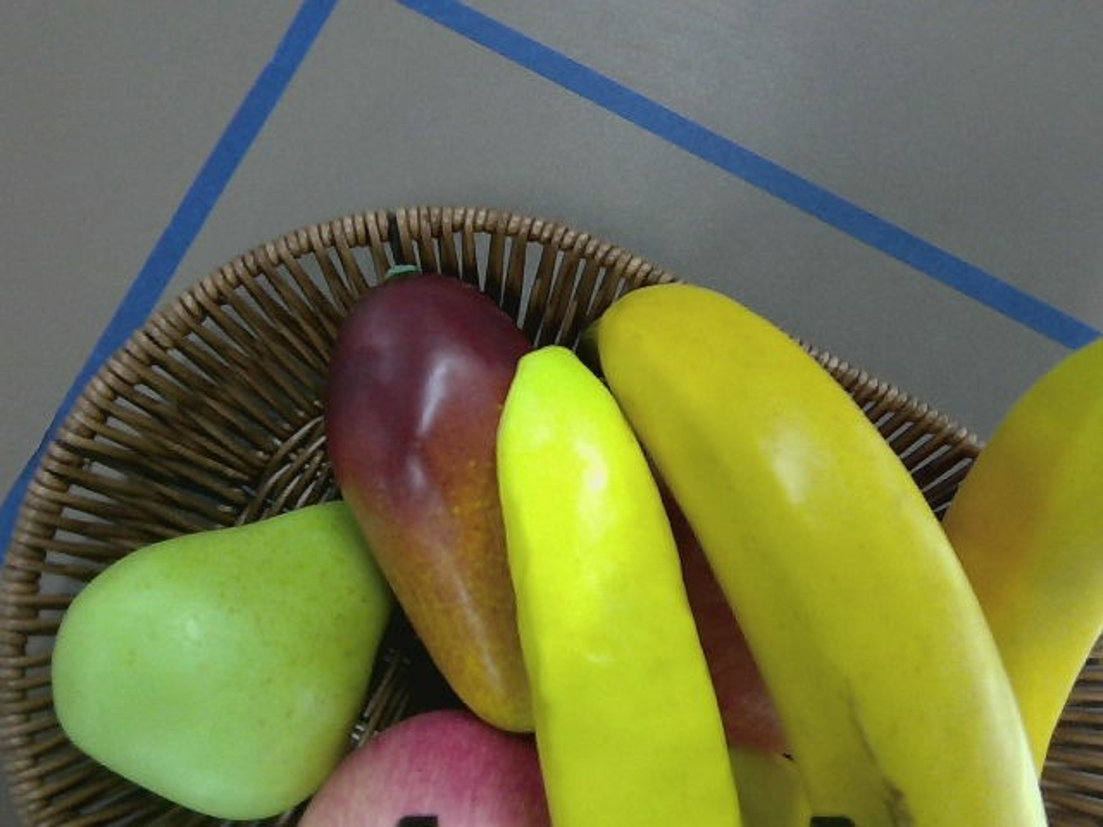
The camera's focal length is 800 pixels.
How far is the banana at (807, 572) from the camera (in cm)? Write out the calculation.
Actual size ≈ 4.0 cm
Edge pixels: (735, 609), (929, 512)
Size in the image = √((929 - 735)² + (609 - 512)²) = 217 px
Depth = focal length · actual size / size in the image = 800 · 4.0 / 217 = 14.7 cm
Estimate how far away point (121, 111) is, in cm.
26.5
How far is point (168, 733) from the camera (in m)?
0.18
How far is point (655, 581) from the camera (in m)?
0.15
